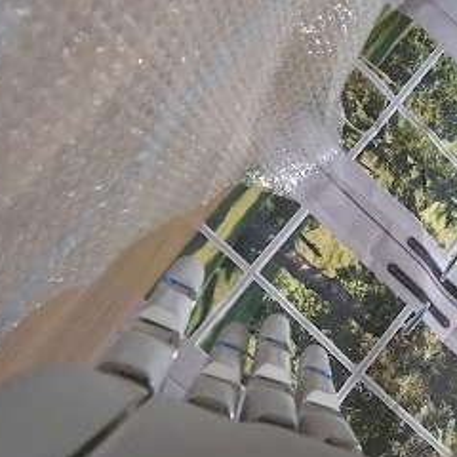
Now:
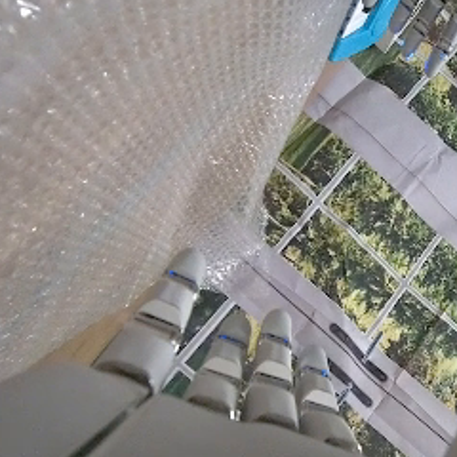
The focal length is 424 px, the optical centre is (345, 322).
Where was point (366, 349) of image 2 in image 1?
[445, 267]
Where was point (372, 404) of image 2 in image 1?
[449, 325]
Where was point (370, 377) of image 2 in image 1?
[448, 297]
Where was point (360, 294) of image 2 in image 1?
[440, 206]
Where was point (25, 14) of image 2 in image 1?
out of view
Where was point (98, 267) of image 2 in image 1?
[186, 144]
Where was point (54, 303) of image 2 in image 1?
[147, 177]
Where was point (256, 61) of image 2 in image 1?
out of view
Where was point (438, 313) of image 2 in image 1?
out of view
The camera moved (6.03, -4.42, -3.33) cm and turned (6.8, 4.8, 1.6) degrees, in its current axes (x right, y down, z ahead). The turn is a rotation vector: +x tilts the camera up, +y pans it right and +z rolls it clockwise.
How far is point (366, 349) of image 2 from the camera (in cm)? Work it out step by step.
Match in image 1: (445, 267)
Lens distortion: small
Without the rotation = (445, 267) rotated by (-6.8, -4.8, -1.6) degrees = (407, 316)
Disparity in x = 407 − 366 = 41 px
Pixels from centre = 407 − 345 = 62 px
Depth = (focal length × move right − pixels from centre × move ahead) ÷ disparity = (424 × 6.03 − 62 × (-3.33)) ÷ 41 = (2556.72 − (-206.46)) ÷ 41 = 2763.18 ÷ 41 = 67.4 cm
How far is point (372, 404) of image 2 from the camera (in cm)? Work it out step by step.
Match in image 1: (449, 325)
Lens distortion: small, but non-square pixels can throw off triangulation
Estimated depth ≈ 66.6 cm
